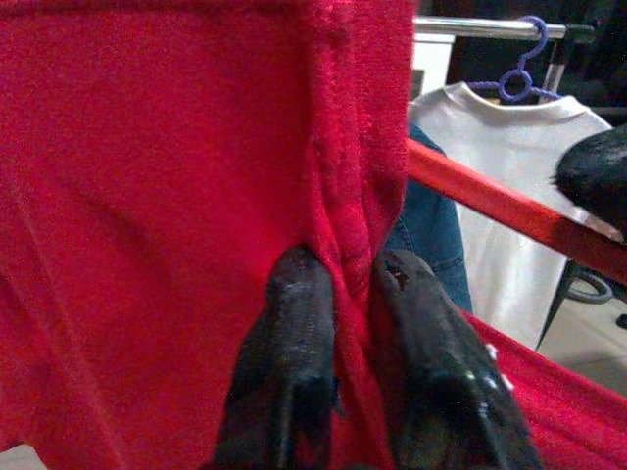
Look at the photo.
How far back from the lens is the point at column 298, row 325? about 0.065 m
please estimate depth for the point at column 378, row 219 about 0.086 m
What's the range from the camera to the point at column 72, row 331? about 0.154 m
